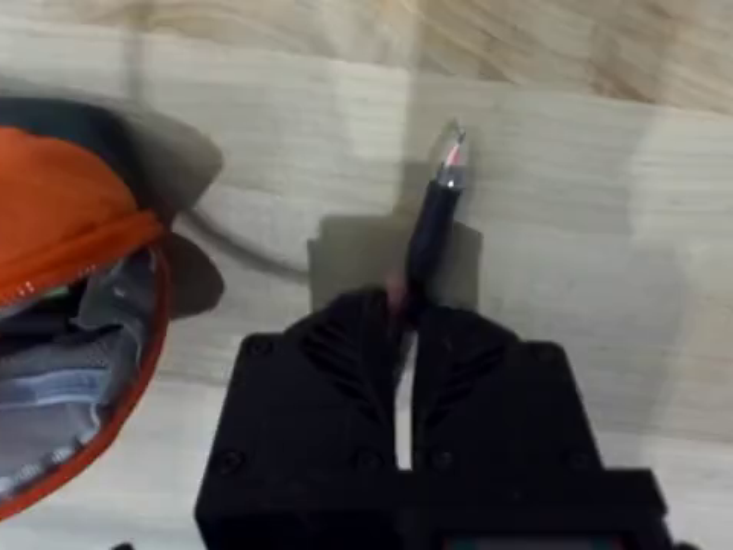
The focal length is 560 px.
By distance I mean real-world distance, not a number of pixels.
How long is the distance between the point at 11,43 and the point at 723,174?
8.74 inches

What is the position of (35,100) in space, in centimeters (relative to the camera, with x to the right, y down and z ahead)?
(-10.0, -5.3, 17.5)

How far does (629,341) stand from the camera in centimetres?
20.9

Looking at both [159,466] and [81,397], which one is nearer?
[81,397]

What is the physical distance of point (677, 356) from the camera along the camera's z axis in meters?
0.212

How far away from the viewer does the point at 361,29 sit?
16.0cm

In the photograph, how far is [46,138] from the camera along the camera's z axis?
6.50 inches

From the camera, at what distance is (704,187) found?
0.175 m

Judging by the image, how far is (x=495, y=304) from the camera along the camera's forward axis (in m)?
0.205

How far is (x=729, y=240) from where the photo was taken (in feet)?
0.605

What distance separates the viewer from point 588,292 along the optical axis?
0.200 m

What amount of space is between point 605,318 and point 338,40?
13.6 cm

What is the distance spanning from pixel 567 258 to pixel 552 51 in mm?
71

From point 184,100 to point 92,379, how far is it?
3.49 inches

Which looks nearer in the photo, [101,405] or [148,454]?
[101,405]

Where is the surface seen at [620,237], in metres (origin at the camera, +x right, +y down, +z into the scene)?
(0.087, -0.013, 0.187)

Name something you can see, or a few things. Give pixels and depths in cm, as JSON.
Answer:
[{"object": "thin dark plastic pen", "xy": [435, 214], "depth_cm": 18.1}]
